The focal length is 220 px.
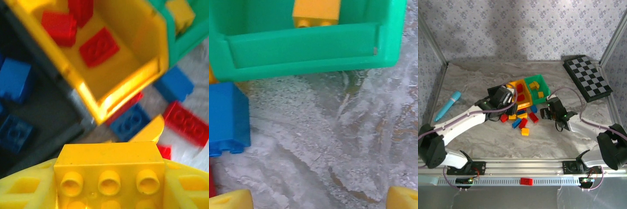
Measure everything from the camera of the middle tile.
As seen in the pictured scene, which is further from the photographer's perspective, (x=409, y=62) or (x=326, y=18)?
(x=409, y=62)

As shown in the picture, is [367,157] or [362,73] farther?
[362,73]

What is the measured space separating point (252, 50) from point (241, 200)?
0.090m

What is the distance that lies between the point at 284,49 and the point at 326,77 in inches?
1.89

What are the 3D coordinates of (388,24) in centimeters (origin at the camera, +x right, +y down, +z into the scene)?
(4.4, -4.7, 13.0)

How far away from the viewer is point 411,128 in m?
0.157

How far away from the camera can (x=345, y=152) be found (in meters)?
0.155

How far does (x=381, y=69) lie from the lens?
0.174m

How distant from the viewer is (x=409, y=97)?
6.50 inches

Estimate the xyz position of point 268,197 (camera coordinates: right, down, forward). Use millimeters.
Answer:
(-31, 64, 148)

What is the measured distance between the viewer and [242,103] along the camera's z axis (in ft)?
0.514

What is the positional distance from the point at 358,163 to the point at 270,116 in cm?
7.3

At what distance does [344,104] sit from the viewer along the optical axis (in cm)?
16.7

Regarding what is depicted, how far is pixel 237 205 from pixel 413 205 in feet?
0.199

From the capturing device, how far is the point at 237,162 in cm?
15.8

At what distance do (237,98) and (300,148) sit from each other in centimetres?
5.6

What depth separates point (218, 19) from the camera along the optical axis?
0.436ft

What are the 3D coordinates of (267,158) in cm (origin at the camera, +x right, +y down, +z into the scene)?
(-3.3, 3.9, 15.7)

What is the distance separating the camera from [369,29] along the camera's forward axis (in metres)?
0.135

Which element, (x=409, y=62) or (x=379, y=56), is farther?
(x=409, y=62)

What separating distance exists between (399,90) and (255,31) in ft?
0.417
